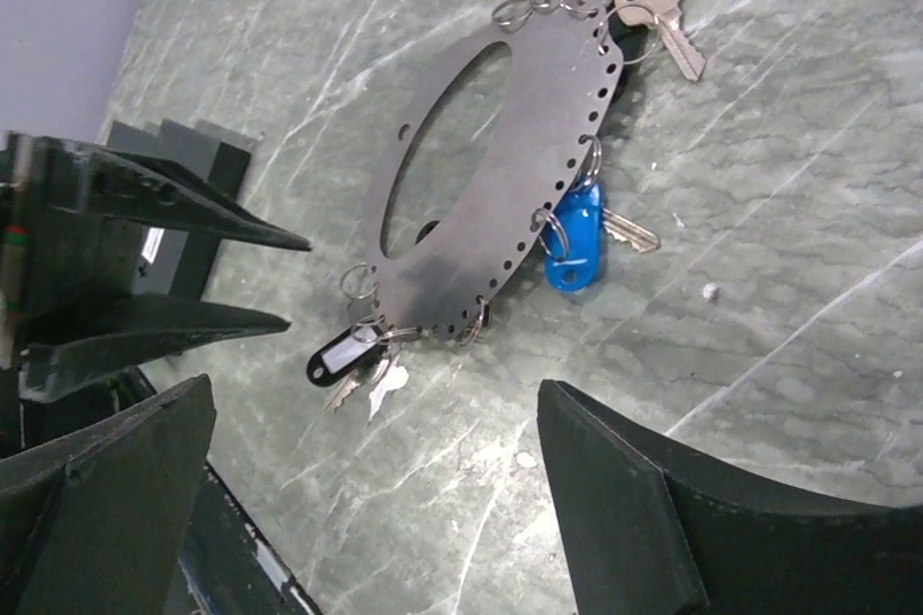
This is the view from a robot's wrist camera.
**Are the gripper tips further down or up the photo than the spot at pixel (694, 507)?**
up

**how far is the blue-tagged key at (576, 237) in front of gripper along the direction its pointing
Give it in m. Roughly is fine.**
0.09 metres

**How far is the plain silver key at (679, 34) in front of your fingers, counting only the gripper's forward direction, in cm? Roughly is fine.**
14 centimetres

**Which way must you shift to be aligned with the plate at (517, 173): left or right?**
right

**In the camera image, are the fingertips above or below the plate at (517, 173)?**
below

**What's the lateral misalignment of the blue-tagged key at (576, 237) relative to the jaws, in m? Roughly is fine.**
right: 0.08 metres

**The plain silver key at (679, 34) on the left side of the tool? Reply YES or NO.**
NO

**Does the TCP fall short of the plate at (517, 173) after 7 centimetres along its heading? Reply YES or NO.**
YES

